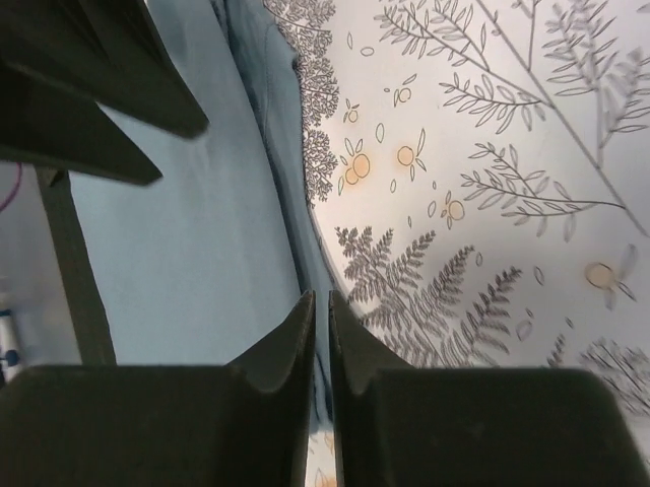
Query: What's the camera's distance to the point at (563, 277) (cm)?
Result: ~14.3 cm
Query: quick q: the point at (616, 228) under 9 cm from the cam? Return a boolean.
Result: false
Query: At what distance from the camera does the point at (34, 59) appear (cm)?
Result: ~11.8 cm
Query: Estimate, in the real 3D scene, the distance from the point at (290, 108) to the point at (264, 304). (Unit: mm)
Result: ~112 mm
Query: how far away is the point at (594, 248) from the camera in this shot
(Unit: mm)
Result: ~136 mm
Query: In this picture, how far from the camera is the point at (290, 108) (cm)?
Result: ~21.8 cm
